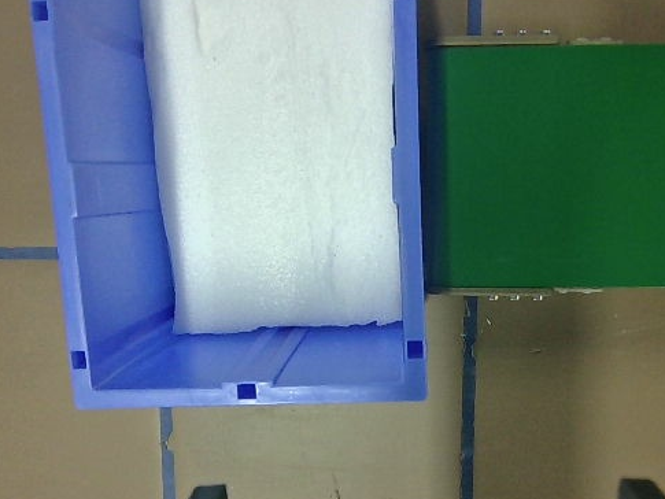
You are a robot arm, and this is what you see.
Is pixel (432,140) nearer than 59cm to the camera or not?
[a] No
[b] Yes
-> [b] Yes
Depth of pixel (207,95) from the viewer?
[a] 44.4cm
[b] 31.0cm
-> [a] 44.4cm
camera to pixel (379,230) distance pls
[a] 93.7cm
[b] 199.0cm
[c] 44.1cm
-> [c] 44.1cm
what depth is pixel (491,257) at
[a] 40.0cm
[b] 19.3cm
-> [a] 40.0cm
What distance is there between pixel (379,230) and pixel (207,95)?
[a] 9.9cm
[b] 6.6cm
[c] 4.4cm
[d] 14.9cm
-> [d] 14.9cm
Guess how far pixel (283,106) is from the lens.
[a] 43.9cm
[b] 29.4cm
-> [a] 43.9cm
